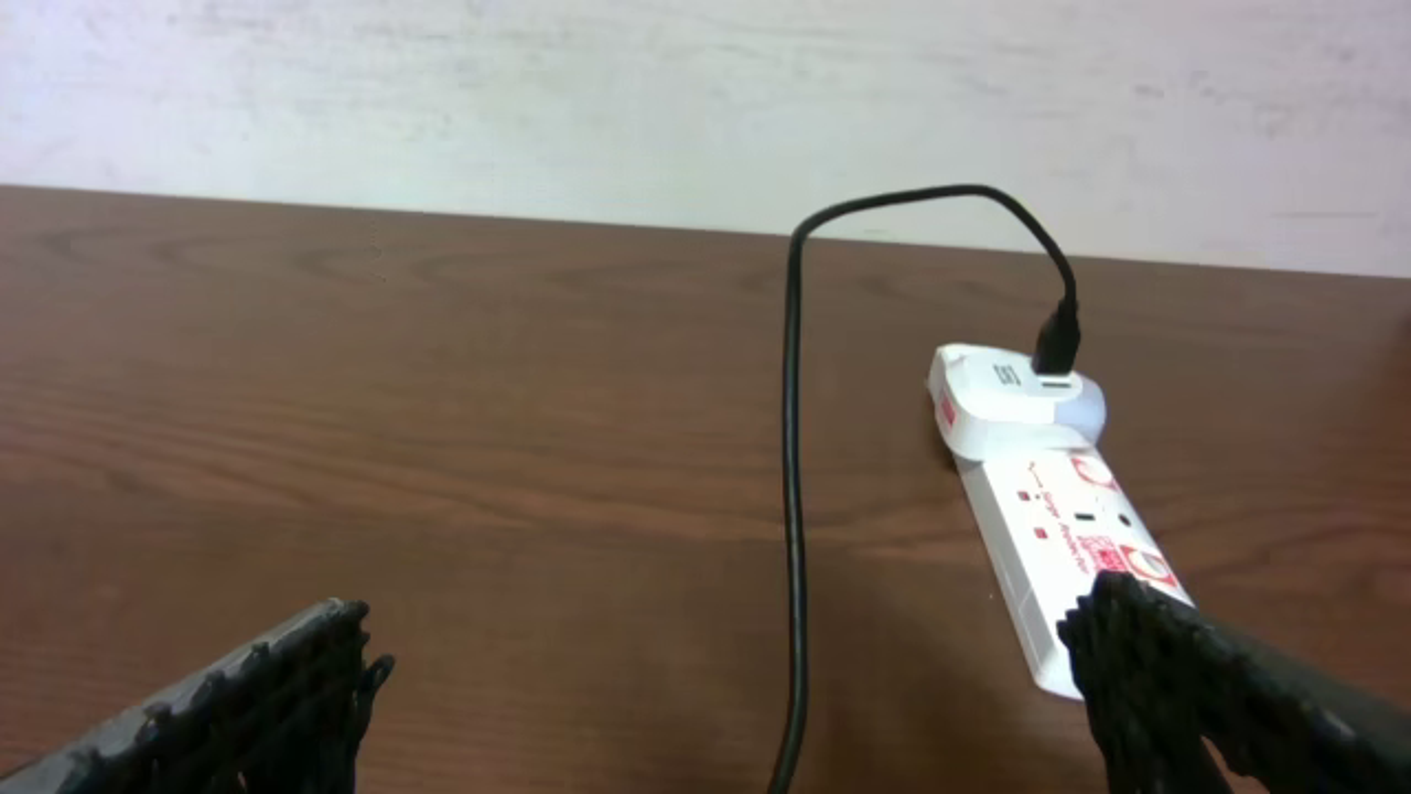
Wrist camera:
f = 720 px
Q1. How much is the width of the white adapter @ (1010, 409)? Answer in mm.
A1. 46 mm

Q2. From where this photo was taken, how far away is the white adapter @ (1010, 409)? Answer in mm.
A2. 311 mm

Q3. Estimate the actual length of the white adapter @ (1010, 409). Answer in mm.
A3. 72 mm

